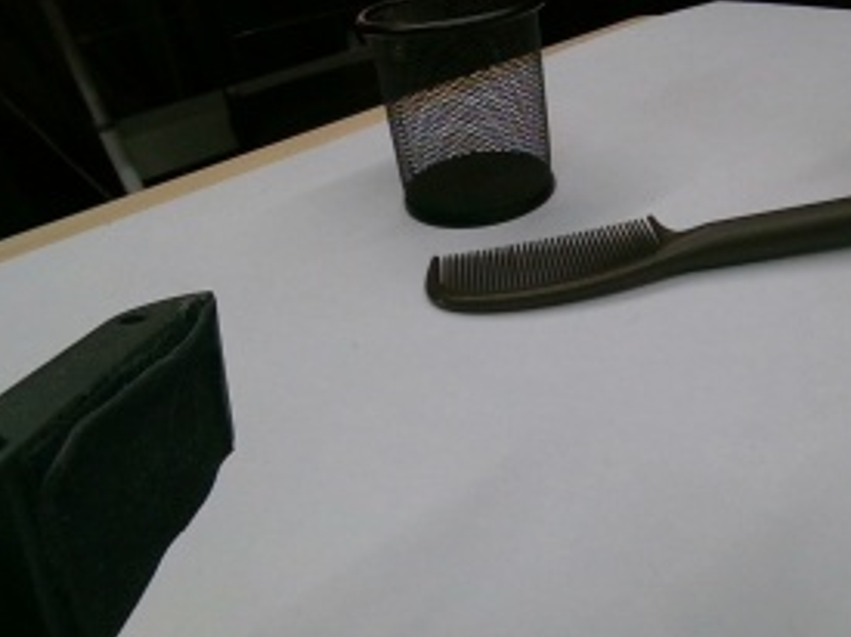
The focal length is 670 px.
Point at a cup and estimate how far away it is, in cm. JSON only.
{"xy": [450, 38], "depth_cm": 29.0}
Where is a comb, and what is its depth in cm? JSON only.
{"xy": [546, 273], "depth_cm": 28.6}
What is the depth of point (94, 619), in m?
0.067
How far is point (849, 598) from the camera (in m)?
0.163
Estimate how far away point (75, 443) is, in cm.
6.3
